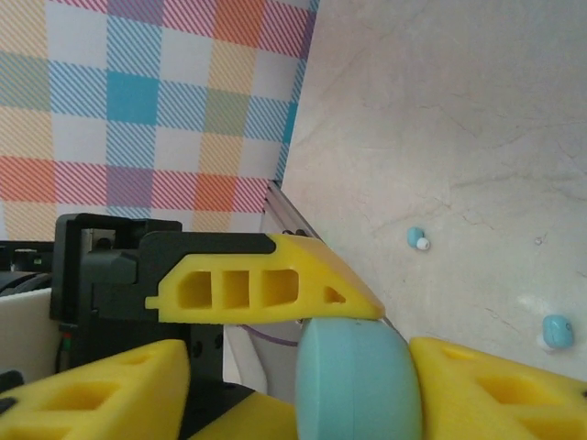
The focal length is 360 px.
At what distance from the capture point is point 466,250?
1.039 ft

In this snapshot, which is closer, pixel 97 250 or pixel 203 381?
pixel 97 250

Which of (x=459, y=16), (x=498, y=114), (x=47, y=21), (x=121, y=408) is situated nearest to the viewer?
(x=121, y=408)

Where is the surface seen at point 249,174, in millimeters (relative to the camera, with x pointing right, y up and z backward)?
(-87, 104, -802)

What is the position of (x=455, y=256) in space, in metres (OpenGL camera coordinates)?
(0.152, -0.032, -0.328)

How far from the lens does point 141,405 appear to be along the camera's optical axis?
0.220 ft

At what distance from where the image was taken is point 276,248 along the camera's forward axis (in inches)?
3.97

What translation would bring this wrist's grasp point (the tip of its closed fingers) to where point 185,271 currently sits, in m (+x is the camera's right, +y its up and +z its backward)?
(-0.031, 0.021, -0.009)

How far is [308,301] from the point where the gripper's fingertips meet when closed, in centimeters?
1.5

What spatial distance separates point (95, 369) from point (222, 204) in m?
0.748

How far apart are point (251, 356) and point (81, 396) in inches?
31.46

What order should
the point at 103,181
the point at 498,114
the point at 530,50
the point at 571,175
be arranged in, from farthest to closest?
the point at 103,181, the point at 498,114, the point at 530,50, the point at 571,175

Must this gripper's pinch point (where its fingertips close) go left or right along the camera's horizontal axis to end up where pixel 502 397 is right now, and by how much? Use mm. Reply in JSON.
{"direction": "right", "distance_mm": 41}

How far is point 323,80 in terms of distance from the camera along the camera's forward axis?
1.943 ft

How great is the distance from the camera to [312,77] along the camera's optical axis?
0.631 m

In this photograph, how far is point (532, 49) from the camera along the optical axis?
0.269 metres

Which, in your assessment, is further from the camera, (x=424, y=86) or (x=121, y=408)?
(x=424, y=86)

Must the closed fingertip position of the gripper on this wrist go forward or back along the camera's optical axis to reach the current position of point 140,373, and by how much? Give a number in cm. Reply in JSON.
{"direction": "back", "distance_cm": 2.2}

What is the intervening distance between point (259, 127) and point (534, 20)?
55.3 centimetres

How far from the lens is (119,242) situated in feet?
0.413

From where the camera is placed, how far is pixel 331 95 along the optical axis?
0.563 meters

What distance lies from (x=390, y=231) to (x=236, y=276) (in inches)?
13.33

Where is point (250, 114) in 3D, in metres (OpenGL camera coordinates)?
(-0.079, 0.221, -0.743)

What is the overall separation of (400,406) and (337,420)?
0.014 m

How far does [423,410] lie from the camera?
0.264ft

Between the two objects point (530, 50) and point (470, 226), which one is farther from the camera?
point (470, 226)

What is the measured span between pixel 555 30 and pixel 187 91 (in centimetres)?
58.4
